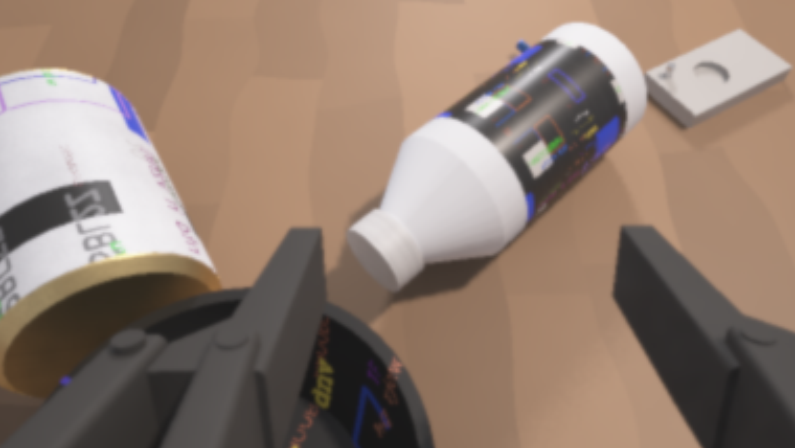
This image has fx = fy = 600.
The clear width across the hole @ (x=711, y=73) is 1.8 centimetres.
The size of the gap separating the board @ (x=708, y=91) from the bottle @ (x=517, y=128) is 4.1 centimetres.
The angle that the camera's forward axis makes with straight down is 34 degrees.
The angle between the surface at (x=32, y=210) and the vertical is 87 degrees.
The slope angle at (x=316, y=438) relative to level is 0 degrees.
